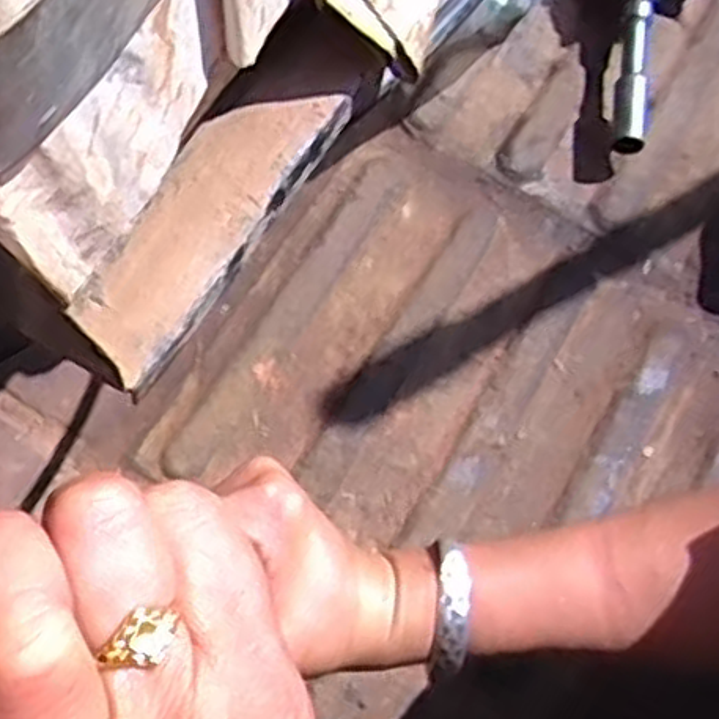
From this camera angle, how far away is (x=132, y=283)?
24.8 cm

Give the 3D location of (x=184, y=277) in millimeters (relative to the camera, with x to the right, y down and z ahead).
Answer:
(-45, -21, 251)

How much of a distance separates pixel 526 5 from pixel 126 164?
1.991 feet

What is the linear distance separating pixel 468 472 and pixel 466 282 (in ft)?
0.45

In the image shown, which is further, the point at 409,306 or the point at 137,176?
the point at 409,306

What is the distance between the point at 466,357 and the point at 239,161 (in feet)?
1.32

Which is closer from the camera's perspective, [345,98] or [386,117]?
[345,98]

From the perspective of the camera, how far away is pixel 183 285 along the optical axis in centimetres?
25.0

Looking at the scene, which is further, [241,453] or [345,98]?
[241,453]

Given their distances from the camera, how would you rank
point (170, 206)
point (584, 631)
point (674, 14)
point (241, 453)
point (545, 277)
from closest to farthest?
point (170, 206)
point (584, 631)
point (241, 453)
point (545, 277)
point (674, 14)

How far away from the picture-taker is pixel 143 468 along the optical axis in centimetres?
59.4

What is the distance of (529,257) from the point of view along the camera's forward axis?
0.68m

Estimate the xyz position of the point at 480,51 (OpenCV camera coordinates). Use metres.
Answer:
(0.091, -0.232, 0.744)

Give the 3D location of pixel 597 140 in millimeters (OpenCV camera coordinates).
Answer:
(171, -158, 718)

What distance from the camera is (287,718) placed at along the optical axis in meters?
0.19

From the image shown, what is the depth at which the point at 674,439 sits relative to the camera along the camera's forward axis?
0.64m

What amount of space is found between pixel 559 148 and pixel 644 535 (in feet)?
1.33

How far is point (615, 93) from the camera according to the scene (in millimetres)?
722

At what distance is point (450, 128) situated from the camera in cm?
72.0

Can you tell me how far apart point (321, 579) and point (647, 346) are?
1.272ft

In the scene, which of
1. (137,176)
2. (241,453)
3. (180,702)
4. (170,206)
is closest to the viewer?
(180,702)

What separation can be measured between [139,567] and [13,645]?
0.03 m

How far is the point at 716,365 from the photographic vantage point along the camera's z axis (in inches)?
26.15
